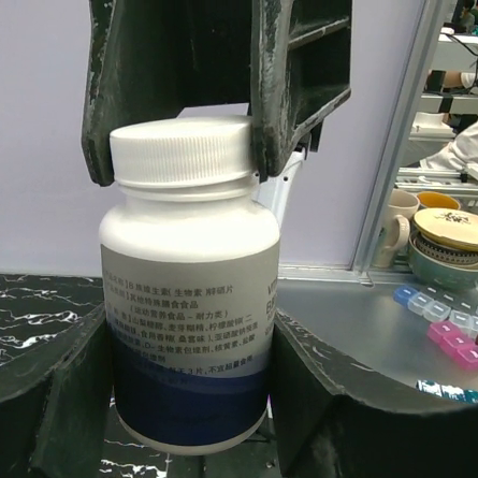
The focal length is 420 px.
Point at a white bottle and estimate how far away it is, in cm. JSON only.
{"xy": [189, 247], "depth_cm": 9.8}
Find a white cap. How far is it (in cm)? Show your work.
Location: (175, 153)
Endpoints: (111, 158), (251, 146)
Span in the image = sqrt((251 - 111)^2 + (158 - 146)^2) = 141 px
Actual span ≈ 3.4 cm
Distance from the camera = focal length * actual span / span in the image = 420 * 3.4 / 141 = 10.1 cm
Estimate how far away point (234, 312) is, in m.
0.106
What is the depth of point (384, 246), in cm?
81.4
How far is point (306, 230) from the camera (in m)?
0.813
